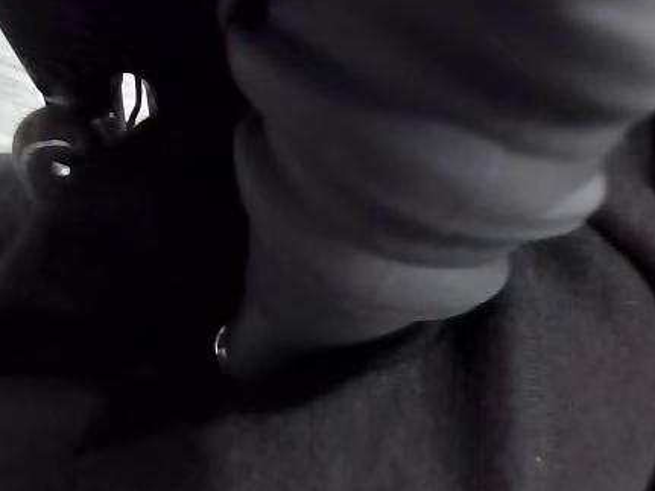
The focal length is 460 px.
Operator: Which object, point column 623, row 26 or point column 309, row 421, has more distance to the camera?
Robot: Point column 309, row 421.
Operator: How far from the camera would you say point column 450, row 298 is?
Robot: About 6.4 cm.
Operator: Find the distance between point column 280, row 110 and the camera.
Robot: About 5.4 cm.
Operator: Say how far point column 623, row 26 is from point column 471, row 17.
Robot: About 1.2 cm.
